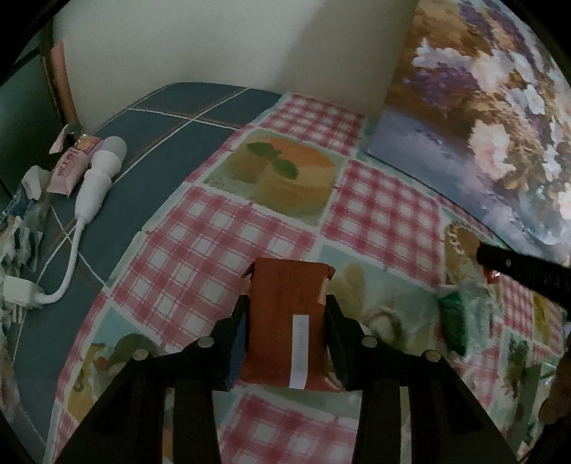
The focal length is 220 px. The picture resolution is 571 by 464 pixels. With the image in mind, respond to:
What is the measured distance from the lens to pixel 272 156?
0.217m

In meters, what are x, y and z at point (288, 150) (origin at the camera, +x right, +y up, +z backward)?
(0.004, 0.104, -0.225)

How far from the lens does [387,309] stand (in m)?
0.147

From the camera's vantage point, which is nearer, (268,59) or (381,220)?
(381,220)

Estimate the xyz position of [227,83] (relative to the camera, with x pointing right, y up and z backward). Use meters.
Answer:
(-0.111, 0.314, -0.330)

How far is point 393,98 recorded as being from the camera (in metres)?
0.184

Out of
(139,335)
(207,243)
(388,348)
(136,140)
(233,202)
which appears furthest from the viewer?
(136,140)

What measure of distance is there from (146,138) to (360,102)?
1.057 ft

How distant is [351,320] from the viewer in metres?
0.089

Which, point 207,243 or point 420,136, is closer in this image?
point 207,243

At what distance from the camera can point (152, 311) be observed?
128 mm

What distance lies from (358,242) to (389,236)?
3.5 cm

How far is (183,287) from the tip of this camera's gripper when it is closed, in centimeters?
7.1

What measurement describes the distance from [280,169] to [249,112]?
136 millimetres

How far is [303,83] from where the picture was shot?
0.957 feet

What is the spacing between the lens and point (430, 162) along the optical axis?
0.210 metres

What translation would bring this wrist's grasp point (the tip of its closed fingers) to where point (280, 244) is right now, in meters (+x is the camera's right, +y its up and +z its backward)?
(-0.003, 0.035, -0.034)

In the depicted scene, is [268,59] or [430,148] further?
[268,59]

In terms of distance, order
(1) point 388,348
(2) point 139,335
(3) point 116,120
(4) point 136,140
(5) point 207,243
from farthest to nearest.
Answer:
(3) point 116,120
(4) point 136,140
(5) point 207,243
(2) point 139,335
(1) point 388,348

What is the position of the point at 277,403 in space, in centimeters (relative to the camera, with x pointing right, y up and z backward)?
(-0.4, -9.7, -10.9)

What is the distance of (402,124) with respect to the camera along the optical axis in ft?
0.653

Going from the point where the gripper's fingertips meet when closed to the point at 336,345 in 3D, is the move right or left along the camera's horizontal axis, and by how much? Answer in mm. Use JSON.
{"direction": "right", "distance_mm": 22}

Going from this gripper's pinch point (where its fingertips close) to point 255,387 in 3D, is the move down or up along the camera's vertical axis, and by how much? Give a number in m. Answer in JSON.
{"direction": "down", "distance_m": 0.052}

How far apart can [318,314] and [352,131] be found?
0.266 meters

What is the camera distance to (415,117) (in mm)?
187

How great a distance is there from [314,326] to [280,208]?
10.9cm

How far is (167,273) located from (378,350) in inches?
5.60
